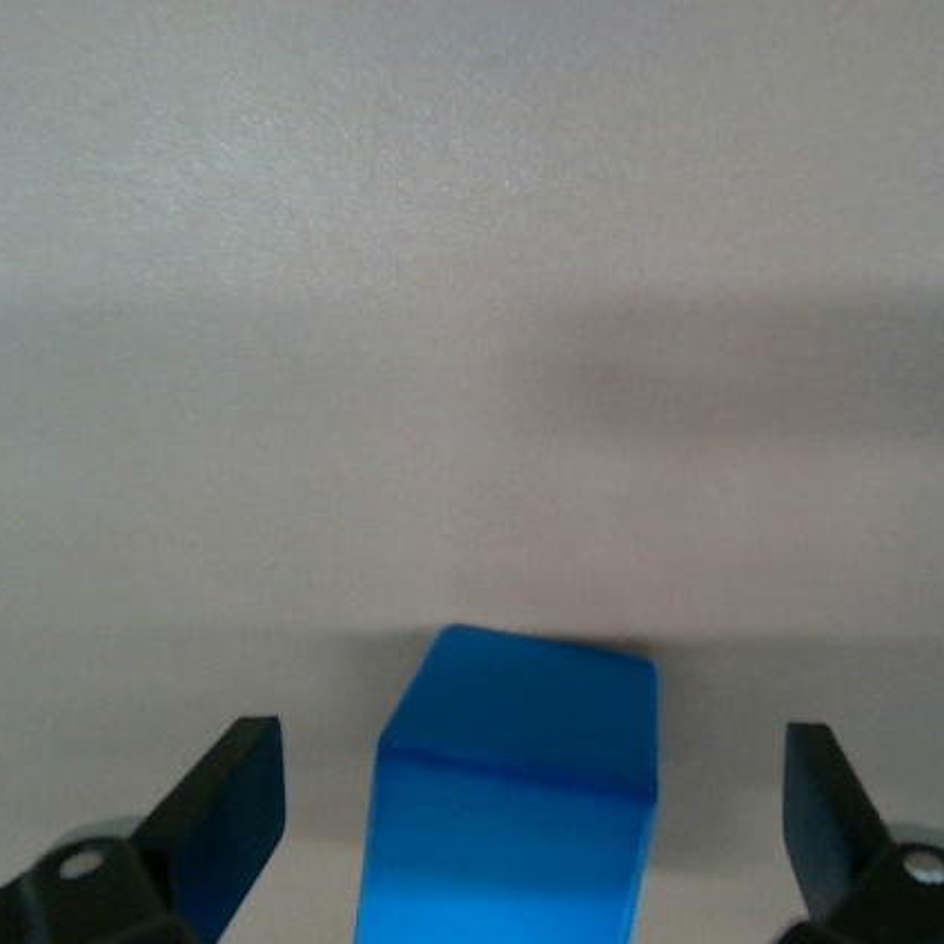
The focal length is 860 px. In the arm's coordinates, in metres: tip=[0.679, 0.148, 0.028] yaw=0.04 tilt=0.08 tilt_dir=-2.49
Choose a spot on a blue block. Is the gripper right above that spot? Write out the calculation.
Blue block: pixel (517, 751)
Going straight down, the gripper lands at: (543, 744)
Error right in the image ≈ -0.003 m
Error up in the image ≈ 0.007 m
Image right, in the arm's axes = (cos(yaw), sin(yaw)) = (cos(0.04), sin(0.04)) = (0.999, 0.040)
Image up, in the arm's axes = (-sin(yaw), cos(yaw)) = (-0.040, 0.999)
Move = error right · image right + error up · image up = -0.003 · (0.999, 0.040) + 0.007 · (-0.040, 0.999) = (-0.003, 0.007) m
Target = tip + move = (0.679, 0.148) + (-0.003, 0.007) = (0.676, 0.155) m
Distance to move = √((-0.003)² + 0.007²) = 0.008 m
Lined up (within 0.02 m)? 0.008 < 0.02, so yes
